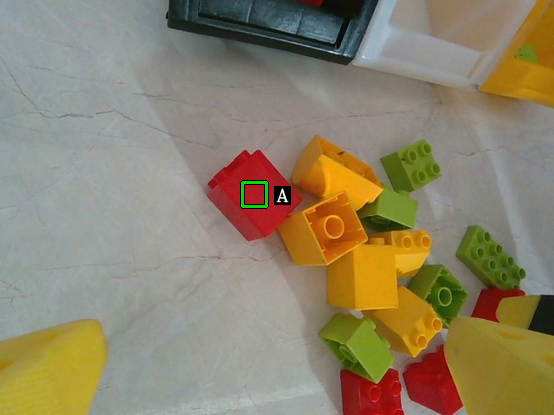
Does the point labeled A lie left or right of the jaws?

Looks like left.

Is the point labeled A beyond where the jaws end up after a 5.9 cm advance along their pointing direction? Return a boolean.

True

